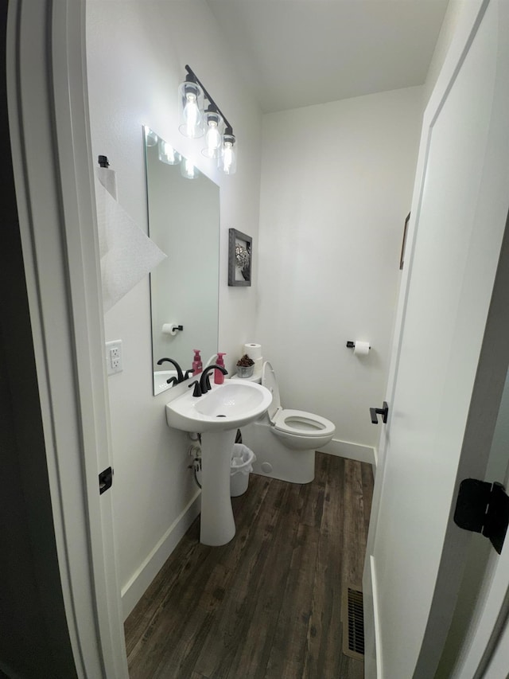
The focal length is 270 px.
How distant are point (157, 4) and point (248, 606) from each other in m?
2.59

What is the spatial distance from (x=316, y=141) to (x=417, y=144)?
2.37 ft

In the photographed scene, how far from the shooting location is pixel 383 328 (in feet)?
7.03

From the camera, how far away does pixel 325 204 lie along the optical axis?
2152mm

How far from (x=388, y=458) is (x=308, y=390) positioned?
4.51 feet

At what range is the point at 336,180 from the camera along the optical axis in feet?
6.88

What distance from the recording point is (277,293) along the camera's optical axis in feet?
7.90

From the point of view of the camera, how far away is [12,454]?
55cm

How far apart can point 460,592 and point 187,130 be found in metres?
1.76

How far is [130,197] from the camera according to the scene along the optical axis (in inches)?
40.8

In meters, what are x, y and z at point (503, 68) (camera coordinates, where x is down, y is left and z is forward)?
(-0.42, -0.38, 0.41)

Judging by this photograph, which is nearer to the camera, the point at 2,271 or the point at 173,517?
the point at 2,271

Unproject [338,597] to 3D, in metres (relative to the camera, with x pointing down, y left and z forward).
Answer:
(1.24, -0.40, 1.28)

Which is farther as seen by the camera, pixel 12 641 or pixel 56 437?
pixel 12 641

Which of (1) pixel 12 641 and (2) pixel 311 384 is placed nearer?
(1) pixel 12 641

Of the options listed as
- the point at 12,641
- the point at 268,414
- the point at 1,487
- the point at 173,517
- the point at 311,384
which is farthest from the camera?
the point at 311,384

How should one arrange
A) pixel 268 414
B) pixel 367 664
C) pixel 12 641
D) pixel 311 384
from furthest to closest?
pixel 311 384 → pixel 268 414 → pixel 367 664 → pixel 12 641

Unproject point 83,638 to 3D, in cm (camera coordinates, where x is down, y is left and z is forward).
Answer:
(71, 41, 64)

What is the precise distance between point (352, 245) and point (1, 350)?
2202 mm

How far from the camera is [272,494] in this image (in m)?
1.92

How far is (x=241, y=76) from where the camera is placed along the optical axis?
1796mm

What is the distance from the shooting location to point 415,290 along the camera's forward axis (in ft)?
3.01

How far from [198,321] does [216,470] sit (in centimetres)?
85
